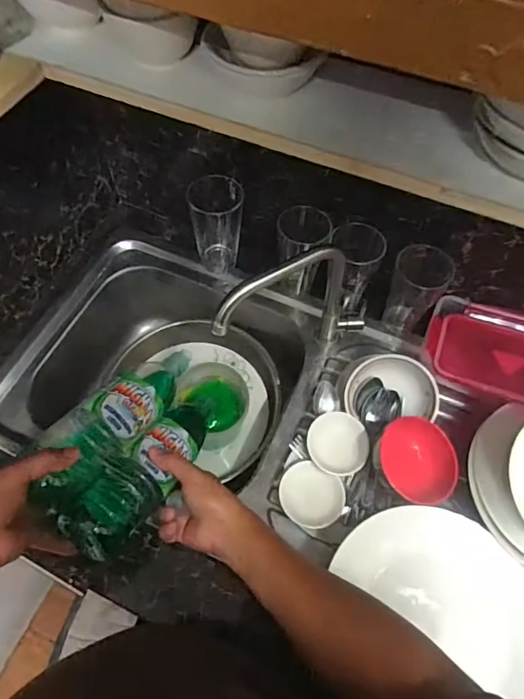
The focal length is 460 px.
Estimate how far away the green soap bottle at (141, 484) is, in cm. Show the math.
Edge pixels: (196, 408), (79, 551)
True size ≈ 22.5 cm
Size in pixels = sqrt((196 - 79)^2 + (551 - 408)^2) = 185 px
Depth = focal length * true size / size in pixels = 460 * 22.5 / 185 = 55.9 cm
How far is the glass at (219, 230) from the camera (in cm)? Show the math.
Edge pixels: (219, 175), (209, 271)
True size ≈ 16.3 cm
Size in pixels = sqrt((219 - 209)^2 + (271 - 175)^2) = 97 px
Depth = focal length * true size / size in pixels = 460 * 16.3 / 97 = 77.3 cm
